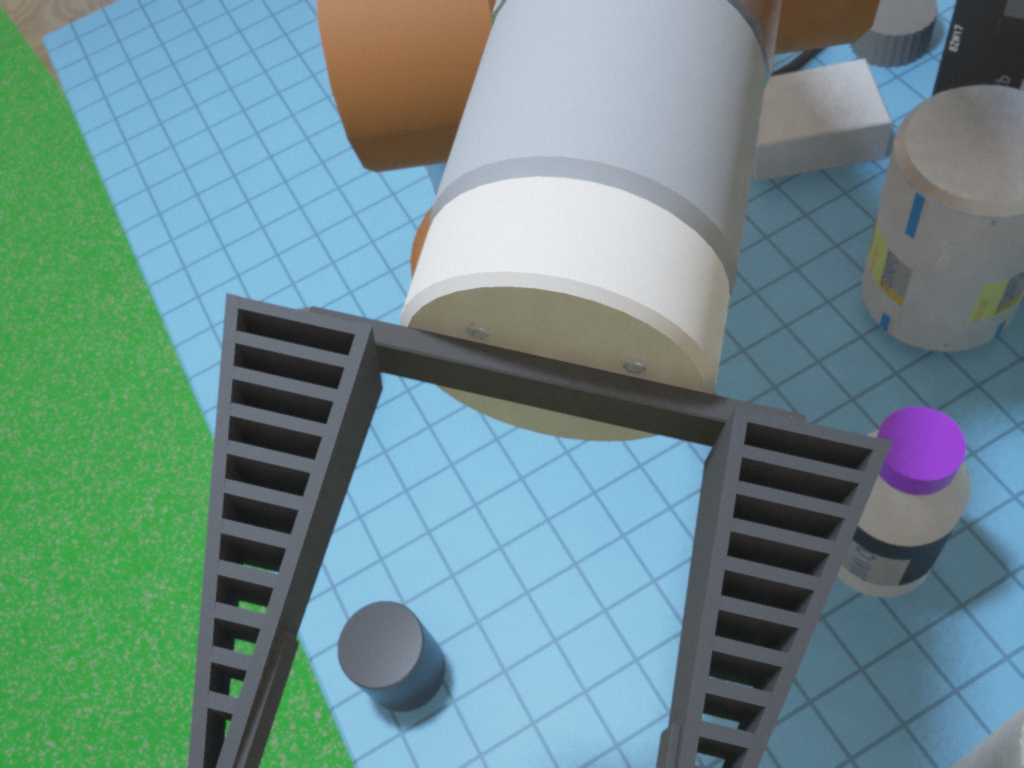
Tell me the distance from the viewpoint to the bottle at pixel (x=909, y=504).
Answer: 0.364m
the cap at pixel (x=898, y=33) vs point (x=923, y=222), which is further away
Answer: the cap at pixel (x=898, y=33)
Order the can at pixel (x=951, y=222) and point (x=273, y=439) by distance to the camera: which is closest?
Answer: point (x=273, y=439)
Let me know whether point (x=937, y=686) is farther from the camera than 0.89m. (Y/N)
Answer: N
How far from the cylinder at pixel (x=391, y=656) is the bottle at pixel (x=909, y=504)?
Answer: 0.214m
